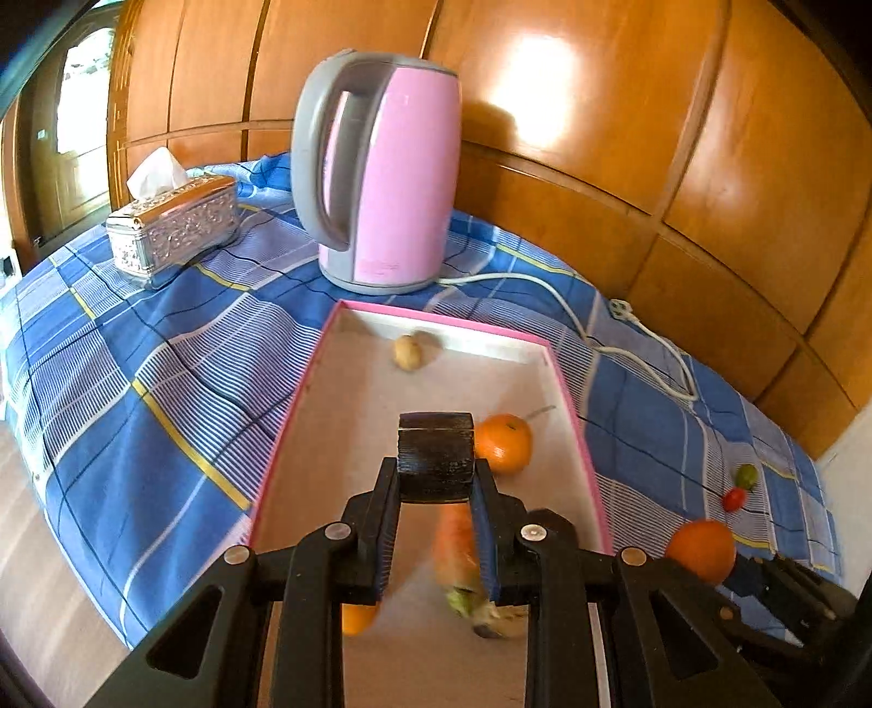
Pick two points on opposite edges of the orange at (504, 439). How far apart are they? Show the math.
Actual size: about 3.8 cm
Edges: (504, 413), (504, 475)
Size in pixels = 475 - 413 = 62 px
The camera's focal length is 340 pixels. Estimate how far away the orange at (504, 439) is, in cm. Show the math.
Depth = focal length * actual size / size in pixels = 340 * 3.8 / 62 = 20.8 cm
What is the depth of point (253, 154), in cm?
49.2
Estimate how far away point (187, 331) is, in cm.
24.1
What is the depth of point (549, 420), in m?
0.247
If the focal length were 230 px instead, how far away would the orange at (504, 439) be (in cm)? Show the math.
Depth = focal length * actual size / size in pixels = 230 * 3.8 / 62 = 14.1 cm
